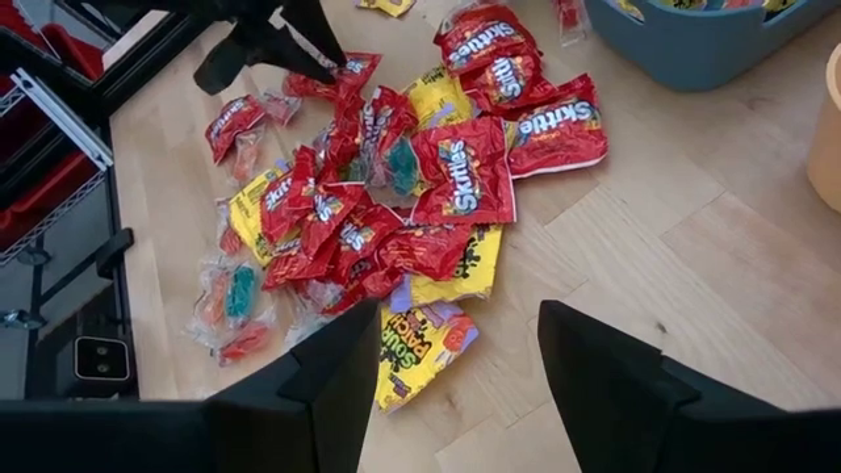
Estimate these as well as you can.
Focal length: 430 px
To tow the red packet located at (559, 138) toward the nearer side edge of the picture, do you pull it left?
No.

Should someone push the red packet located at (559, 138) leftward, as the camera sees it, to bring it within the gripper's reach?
Yes.

